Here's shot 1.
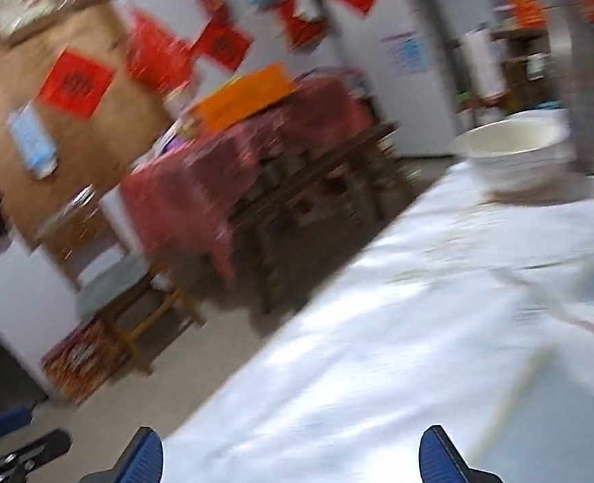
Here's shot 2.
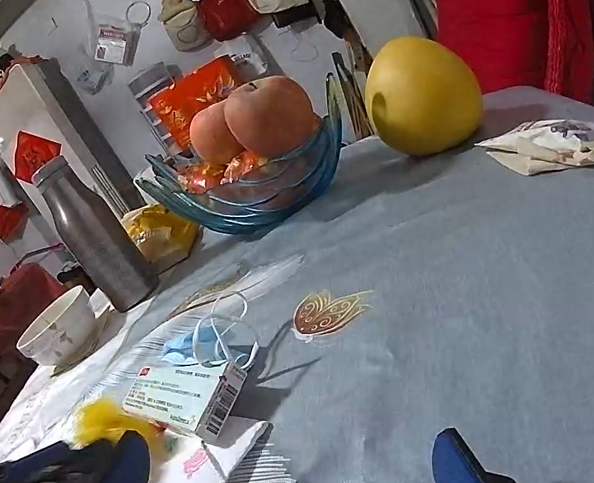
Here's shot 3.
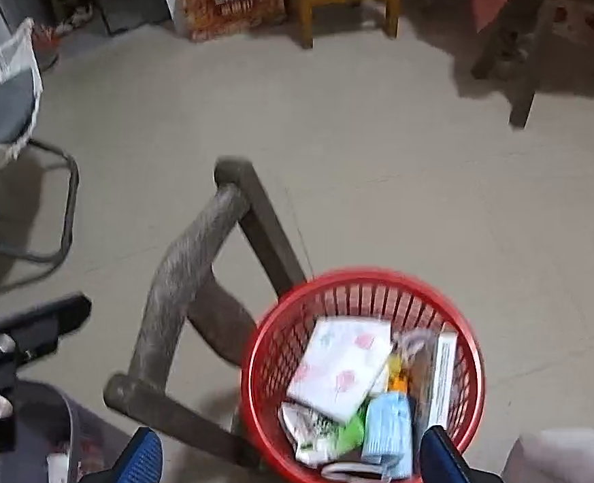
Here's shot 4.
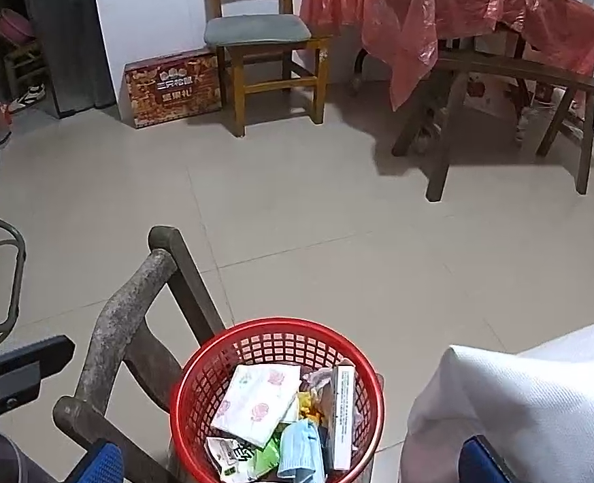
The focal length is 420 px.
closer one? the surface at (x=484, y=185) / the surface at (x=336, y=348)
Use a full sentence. Between the surface at (x=484, y=185) and the surface at (x=336, y=348), the one that comes first in depth is the surface at (x=336, y=348).
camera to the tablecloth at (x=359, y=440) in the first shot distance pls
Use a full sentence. The camera is separated from the tablecloth at (x=359, y=440) in the first shot by 21.6 cm.
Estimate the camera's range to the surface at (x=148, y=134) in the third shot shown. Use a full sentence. The depth of the surface at (x=148, y=134) in the third shot shown is 128.7 cm.
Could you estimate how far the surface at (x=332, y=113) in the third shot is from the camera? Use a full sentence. The z-distance from the camera to the surface at (x=332, y=113) in the third shot is 123.8 cm.
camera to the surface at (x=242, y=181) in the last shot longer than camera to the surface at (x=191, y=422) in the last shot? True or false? True.
